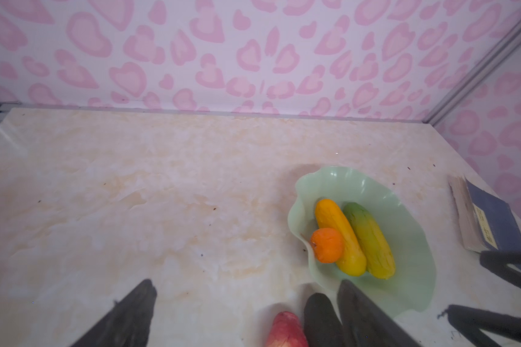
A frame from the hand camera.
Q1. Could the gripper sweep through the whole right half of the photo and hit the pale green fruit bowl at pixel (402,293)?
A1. Yes

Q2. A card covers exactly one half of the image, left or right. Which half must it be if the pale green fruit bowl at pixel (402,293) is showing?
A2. Left

